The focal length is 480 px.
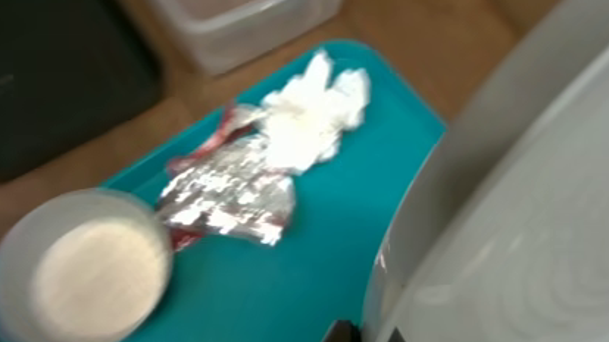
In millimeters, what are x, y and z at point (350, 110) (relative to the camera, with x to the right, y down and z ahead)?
(44, -55, 434)

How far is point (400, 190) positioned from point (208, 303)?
0.657 feet

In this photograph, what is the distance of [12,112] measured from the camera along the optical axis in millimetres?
460

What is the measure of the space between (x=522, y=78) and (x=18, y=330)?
397 millimetres

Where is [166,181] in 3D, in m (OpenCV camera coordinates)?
(-0.120, 0.009, 0.444)

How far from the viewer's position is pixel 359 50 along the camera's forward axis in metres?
0.495

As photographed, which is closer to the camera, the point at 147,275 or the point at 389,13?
the point at 147,275

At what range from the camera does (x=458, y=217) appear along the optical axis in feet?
0.224

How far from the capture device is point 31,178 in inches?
17.44

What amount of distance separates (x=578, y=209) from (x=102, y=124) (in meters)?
0.418

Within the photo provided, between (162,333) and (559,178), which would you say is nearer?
(559,178)

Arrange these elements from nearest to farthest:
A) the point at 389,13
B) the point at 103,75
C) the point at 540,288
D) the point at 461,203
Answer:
1. the point at 461,203
2. the point at 540,288
3. the point at 103,75
4. the point at 389,13

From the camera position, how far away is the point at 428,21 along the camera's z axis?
0.531 meters

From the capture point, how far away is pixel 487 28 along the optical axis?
533mm

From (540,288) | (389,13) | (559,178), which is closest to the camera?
(559,178)

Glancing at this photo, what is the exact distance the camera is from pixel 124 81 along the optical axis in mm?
477

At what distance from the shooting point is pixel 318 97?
43.3 centimetres

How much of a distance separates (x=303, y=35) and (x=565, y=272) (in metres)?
0.425

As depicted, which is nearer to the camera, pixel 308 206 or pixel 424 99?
pixel 308 206

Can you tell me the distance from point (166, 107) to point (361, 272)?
0.789ft

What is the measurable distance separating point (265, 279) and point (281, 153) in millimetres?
111

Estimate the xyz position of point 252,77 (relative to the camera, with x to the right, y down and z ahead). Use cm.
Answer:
(-5.0, -9.5, 49.1)

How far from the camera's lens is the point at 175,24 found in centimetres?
41.0
